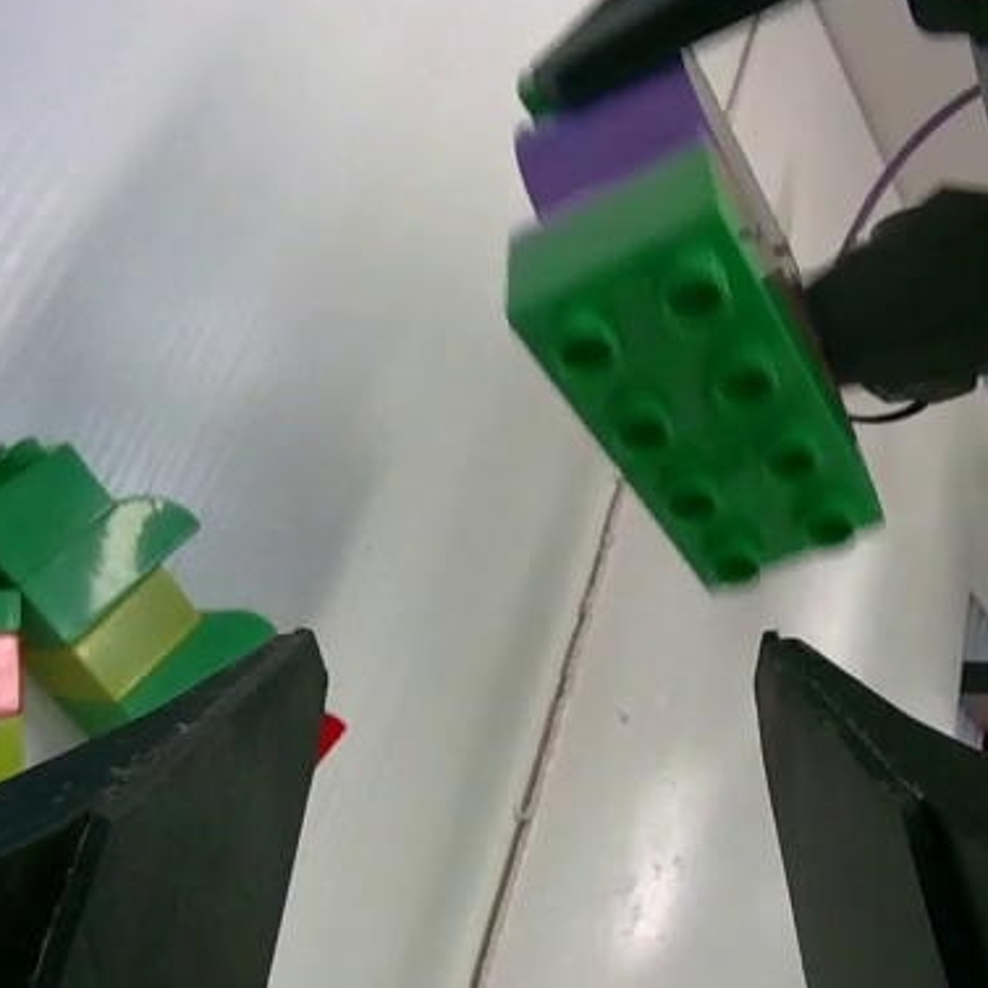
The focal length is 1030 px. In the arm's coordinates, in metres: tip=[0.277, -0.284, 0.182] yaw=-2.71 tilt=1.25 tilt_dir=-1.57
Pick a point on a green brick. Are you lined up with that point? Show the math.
Green brick: pixel (643, 307)
Spot straight below the gripper: (32, 681)
Offset right in the picture ≈ -0.006 m (measured in the arm's xy plane; from this camera angle, the point appears right of the landing spot)
Offset up in the picture ≈ 0.046 m
Picture right, in the arm's axes = (cos(yaw), sin(yaw)) = (cos(-2.71), sin(-2.71)) = (-0.908, -0.418)
Picture up, in the arm's axes = (-sin(yaw), cos(yaw)) = (0.418, -0.908)
Move = offset right × picture right + offset up × picture up = -0.006 × (-0.908, -0.418) + 0.046 × (0.418, -0.908) = (0.025, -0.039) m
New position = tip + move = (0.277, -0.284) + (0.025, -0.039) = (0.302, -0.323) m
Distance to move = √(0.025² + (-0.039)²) = 0.046 m
Lined up (within 0.02 m)? 0.046 ≥ 0.02, so no
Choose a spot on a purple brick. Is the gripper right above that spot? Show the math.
Purple brick: pixel (614, 137)
Spot straight below the gripper: (32, 681)
Offset right in the picture ≈ 0.009 m
Offset up in the picture ≈ 0.083 m
Picture right, in the arm's axes = (cos(yaw), sin(yaw)) = (cos(-2.71), sin(-2.71)) = (-0.908, -0.418)
Picture up, in the arm's axes = (-sin(yaw), cos(yaw)) = (0.418, -0.908)
Move = offset right × picture right + offset up × picture up = 0.009 × (-0.908, -0.418) + 0.083 × (0.418, -0.908) = (0.027, -0.079) m
New position = tip + move = (0.277, -0.284) + (0.027, -0.079) = (0.304, -0.363) m
Distance to move = √(0.027² + (-0.079)²) = 0.083 m
Lined up (within 0.02 m)? 0.083 ≥ 0.02, so no
